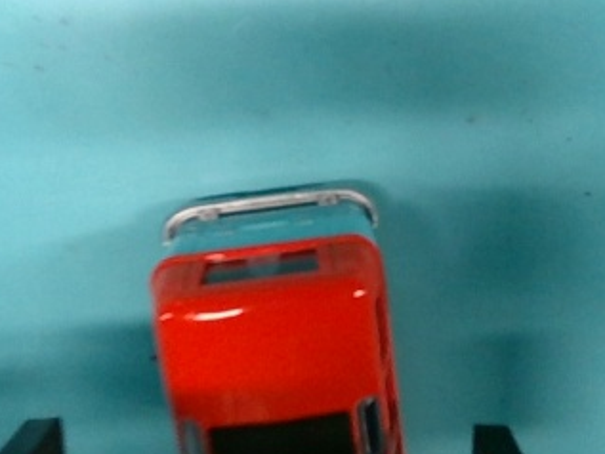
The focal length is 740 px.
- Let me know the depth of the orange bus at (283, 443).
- The depth is 15 cm.
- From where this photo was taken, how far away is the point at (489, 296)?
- That's 19 cm.
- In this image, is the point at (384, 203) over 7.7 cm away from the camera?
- yes
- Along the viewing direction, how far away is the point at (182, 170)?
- Its depth is about 18 cm.
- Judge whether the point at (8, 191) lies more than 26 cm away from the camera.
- no
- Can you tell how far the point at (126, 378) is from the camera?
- That's 20 cm.
